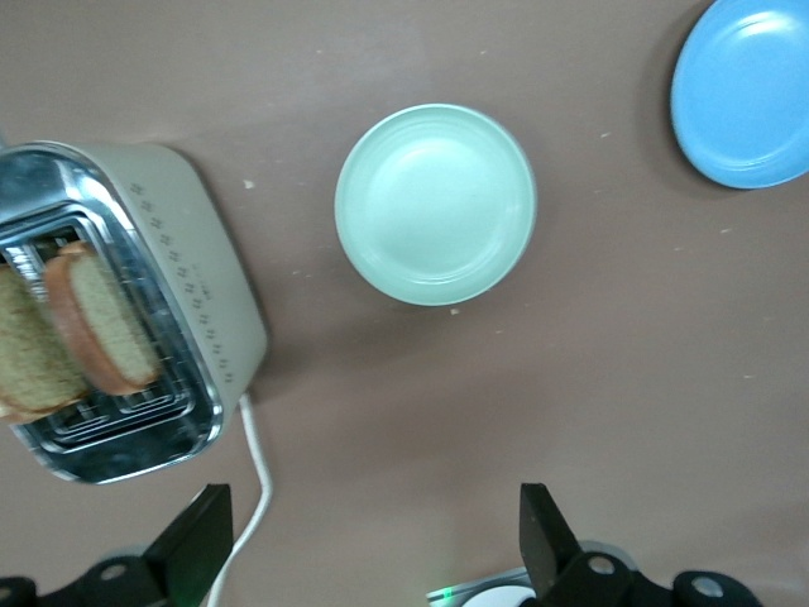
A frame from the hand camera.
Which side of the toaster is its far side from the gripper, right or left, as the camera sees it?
Left
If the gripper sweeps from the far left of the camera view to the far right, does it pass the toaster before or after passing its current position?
Before
